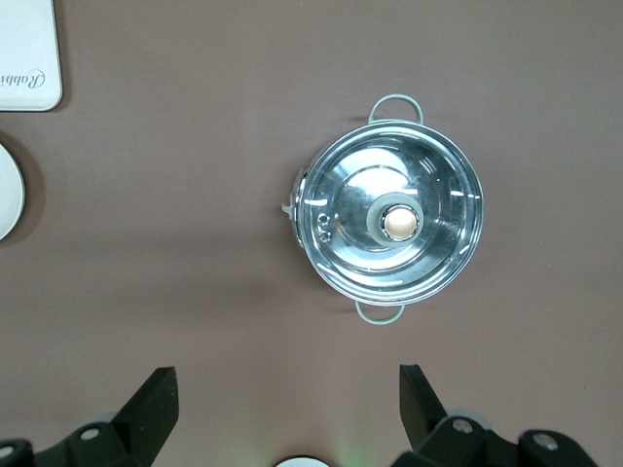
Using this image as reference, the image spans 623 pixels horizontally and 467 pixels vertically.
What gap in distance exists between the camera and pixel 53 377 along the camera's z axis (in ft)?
2.158

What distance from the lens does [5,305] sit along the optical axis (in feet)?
2.084

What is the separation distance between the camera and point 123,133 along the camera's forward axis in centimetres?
59.3

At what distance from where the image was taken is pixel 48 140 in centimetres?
59.3

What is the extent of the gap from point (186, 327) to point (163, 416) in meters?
0.546

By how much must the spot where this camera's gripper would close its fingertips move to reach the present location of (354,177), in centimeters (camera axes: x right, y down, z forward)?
(7.2, -14.6, 40.3)

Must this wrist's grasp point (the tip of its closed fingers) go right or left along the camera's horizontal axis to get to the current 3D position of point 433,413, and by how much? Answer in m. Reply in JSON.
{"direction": "right", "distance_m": 0.047}

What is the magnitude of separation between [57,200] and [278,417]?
52.9cm

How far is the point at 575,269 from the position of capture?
638mm

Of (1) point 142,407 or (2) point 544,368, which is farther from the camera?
(2) point 544,368

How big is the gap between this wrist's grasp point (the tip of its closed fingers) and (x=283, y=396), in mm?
559

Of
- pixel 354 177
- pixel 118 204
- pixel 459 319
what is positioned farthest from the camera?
pixel 459 319

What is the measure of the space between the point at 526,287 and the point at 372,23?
50.1cm

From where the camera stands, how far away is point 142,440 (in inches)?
4.67

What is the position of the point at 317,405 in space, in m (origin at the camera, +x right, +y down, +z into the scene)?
(0.007, 0.306, 0.675)

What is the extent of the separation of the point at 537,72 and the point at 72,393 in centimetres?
95.0

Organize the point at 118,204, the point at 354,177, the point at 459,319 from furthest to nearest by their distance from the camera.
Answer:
the point at 459,319 → the point at 118,204 → the point at 354,177

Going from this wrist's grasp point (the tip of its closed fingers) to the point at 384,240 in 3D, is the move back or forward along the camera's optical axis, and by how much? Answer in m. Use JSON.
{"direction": "forward", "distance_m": 0.295}

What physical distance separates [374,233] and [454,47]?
1.123 feet

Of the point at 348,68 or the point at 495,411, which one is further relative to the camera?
the point at 495,411

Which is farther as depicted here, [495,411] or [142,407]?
[495,411]

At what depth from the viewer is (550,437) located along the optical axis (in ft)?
0.312

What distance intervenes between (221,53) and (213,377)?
538 millimetres

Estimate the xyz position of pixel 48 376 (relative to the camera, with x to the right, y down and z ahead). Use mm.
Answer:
(-468, 249, 657)

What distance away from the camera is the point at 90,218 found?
61.5 centimetres

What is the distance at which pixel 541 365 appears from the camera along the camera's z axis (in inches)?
26.27

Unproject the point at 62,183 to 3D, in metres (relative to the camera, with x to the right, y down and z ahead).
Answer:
(-0.407, -0.084, 0.604)
